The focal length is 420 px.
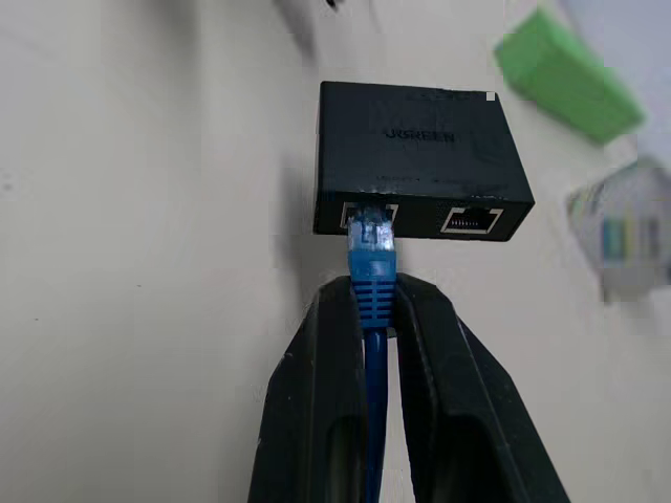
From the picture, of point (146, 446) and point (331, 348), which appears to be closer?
point (331, 348)

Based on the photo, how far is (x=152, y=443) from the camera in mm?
97

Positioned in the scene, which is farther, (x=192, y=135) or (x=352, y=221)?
(x=192, y=135)

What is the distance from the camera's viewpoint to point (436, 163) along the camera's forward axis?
0.107 meters

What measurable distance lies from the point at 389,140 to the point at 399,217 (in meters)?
0.021

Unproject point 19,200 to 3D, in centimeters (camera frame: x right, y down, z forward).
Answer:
(-7.9, -1.3, 10.4)

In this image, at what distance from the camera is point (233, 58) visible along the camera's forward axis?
170 mm

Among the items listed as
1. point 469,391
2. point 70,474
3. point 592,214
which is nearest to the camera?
point 469,391

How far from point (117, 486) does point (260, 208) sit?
0.090m

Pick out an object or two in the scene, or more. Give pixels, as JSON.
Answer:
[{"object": "blue Ethernet cable", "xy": [371, 262]}]

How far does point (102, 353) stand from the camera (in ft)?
0.327

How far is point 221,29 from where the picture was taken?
17.4 centimetres

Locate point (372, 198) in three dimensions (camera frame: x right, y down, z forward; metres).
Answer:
(0.010, -0.013, 0.101)

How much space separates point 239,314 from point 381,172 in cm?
5.9

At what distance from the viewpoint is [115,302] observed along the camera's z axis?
0.106 meters

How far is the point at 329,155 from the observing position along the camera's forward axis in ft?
0.347

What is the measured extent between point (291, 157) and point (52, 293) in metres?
0.097

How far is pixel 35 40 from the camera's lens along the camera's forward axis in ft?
0.409
